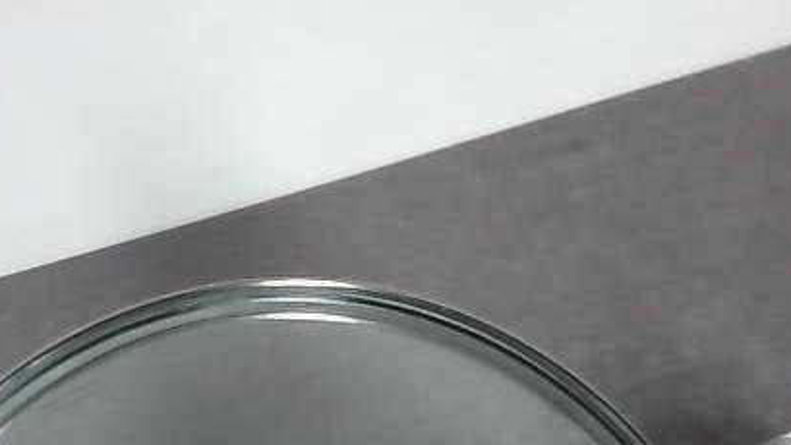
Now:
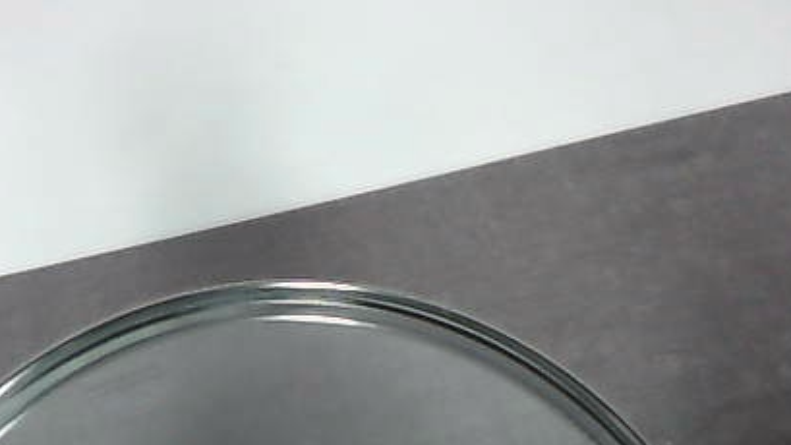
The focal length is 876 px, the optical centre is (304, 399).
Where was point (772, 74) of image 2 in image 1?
[662, 61]
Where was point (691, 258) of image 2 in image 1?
[593, 245]
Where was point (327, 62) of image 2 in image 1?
[217, 72]
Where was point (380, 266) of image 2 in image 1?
[289, 271]
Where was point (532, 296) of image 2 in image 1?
[441, 293]
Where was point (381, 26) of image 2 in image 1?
[268, 33]
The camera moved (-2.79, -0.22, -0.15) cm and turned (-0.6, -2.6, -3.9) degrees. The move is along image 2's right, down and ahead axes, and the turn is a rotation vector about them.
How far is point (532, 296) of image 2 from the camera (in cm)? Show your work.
Match in image 1: (441, 293)
Lens distortion: small
Without the rotation = (441, 293) rotated by (0.6, 2.6, 3.9) degrees = (490, 294)
Disparity in x = 490 - 532 = -42 px
Pixels from centre = 490 - 304 = 186 px
Depth = (focal length * move right - pixels from centre * move ahead) / disparity = (876 * (-2.79) - 186 * (-0.15)) / (-42) = (-2444.04 - (-27.9)) / (-42) = -2416.14 / (-42) = 57.5 cm
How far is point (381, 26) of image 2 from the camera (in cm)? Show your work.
Match in image 1: (268, 33)
Lens distortion: small
Without the rotation = (268, 33) rotated by (0.6, 2.6, 3.9) degrees = (333, 22)
Disparity in x = 333 - 381 = -48 px
Pixels from centre = 333 - 304 = 29 px
Depth = (focal length * move right - pixels from centre * move ahead) / disparity = (876 * (-2.79) - 29 * (-0.15)) / (-48) = (-2444.04 - (-4.35)) / (-48) = -2439.69 / (-48) = 50.8 cm
